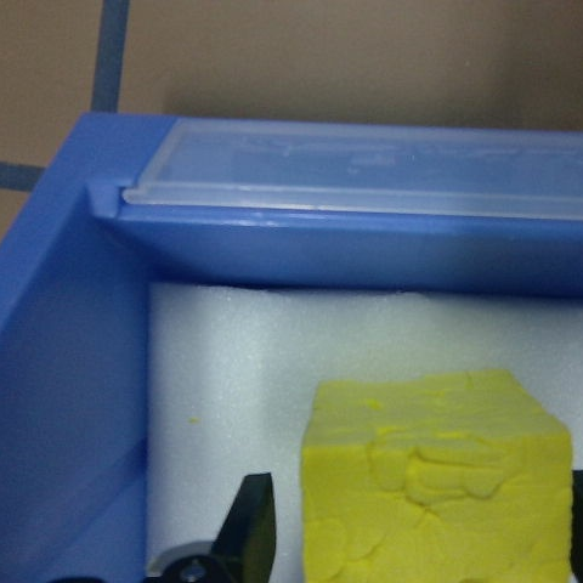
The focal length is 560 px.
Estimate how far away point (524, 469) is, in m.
0.12
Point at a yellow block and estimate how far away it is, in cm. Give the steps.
Location: (440, 475)
Opposite edges: (300, 476), (571, 476)
Size in the image = 571 - 300 = 271 px
True size: about 5.9 cm
Depth = focal length * true size / size in the image = 560 * 5.9 / 271 = 12.2 cm
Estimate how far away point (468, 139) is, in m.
0.16
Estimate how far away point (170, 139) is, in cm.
15.7
